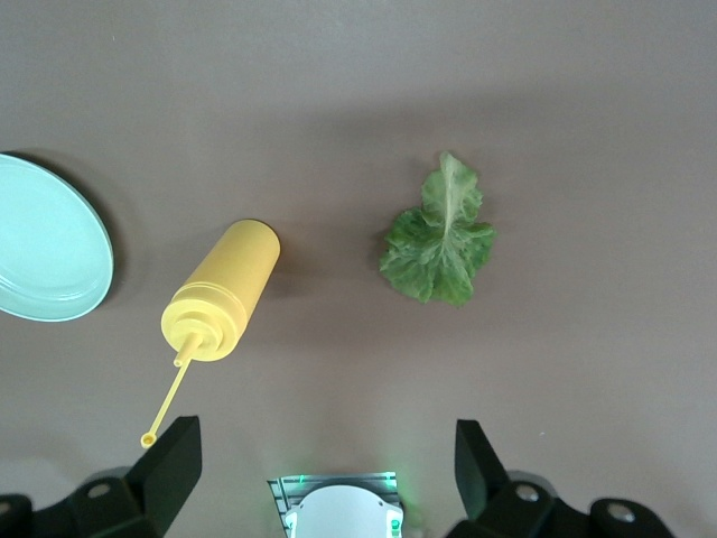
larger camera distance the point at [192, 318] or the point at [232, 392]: The point at [232, 392].
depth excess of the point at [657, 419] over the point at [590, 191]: 14.5 cm.
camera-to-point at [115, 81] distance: 40.8 cm.
